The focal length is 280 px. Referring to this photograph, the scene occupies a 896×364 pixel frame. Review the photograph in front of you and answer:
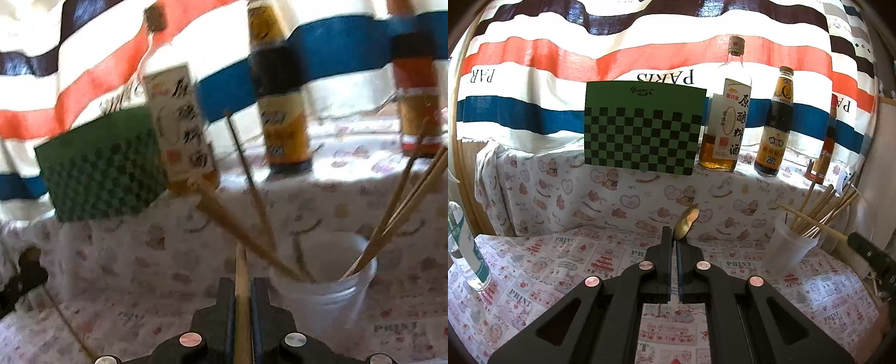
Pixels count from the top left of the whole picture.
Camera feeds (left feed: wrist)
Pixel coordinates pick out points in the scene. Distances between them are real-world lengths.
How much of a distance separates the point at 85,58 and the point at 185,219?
0.305 meters

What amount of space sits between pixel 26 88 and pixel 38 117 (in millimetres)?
71

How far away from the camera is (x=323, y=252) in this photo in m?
0.265

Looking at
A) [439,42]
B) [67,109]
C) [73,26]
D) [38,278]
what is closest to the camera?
[38,278]

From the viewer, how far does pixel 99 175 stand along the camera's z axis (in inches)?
13.17

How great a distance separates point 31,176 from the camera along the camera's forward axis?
44.0 cm

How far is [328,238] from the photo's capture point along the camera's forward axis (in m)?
0.267

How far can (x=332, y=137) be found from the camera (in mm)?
382

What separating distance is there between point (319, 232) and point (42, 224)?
481 mm

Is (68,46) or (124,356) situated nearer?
(124,356)

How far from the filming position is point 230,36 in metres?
0.324

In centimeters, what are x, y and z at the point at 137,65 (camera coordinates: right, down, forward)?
(-13.7, -18.5, 39.4)

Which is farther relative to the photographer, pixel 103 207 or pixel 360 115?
pixel 103 207

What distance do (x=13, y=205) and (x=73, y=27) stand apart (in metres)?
0.355

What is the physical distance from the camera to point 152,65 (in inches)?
12.41

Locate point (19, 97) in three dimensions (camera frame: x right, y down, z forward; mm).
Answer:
(-399, -176, 413)

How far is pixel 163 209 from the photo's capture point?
1.144 feet

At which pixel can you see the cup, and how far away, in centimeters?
(325,293), 19.1 centimeters
